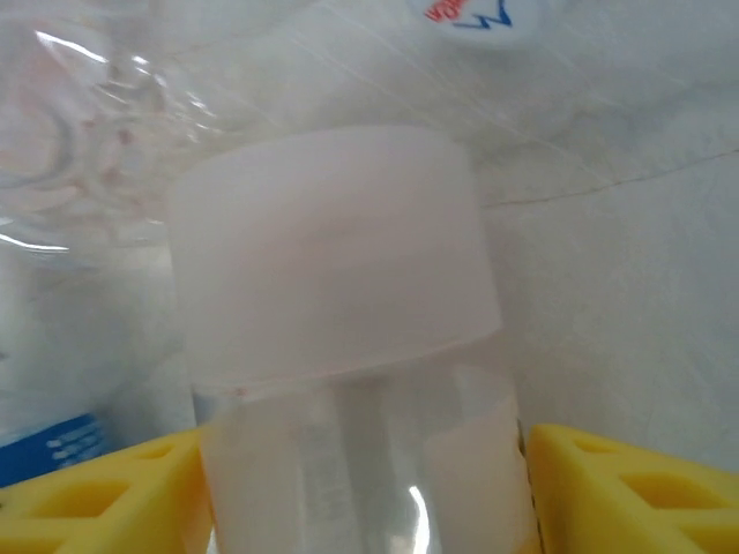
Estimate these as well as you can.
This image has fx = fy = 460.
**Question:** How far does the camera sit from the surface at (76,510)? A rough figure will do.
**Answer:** 0.07 m

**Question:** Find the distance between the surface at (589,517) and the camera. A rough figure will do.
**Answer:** 0.07 m

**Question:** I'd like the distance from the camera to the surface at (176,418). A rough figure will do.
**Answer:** 0.13 m

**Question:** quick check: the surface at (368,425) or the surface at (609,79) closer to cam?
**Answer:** the surface at (368,425)

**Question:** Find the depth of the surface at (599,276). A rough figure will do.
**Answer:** 0.10 m

